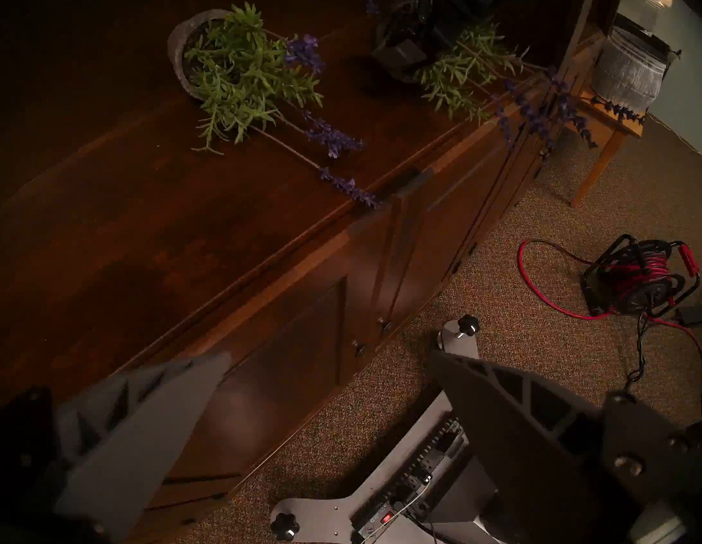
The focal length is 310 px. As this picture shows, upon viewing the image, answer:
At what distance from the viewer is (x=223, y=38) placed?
262 millimetres

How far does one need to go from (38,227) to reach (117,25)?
222 mm

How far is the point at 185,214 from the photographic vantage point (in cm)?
24.7

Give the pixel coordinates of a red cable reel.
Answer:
(639, 276)

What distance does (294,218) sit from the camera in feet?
0.82

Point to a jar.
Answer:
(625, 66)

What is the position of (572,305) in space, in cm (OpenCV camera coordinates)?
(81.0, 12.3, 109.2)

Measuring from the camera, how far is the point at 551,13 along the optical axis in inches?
15.24

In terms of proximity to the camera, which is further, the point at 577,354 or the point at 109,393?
the point at 577,354

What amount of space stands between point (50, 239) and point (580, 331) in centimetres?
137.0

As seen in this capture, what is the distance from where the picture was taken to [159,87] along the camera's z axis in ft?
1.06

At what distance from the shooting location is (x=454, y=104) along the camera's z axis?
351 millimetres

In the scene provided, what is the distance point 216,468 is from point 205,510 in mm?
347

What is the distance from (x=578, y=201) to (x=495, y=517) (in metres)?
1.33

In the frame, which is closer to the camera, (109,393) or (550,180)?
(109,393)

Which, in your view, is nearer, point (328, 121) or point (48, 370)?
point (48, 370)

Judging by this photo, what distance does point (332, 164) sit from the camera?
0.940ft

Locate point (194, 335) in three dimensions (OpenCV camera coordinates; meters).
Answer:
(-0.104, 0.043, 0.199)

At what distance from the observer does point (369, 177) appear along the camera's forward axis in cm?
28.0
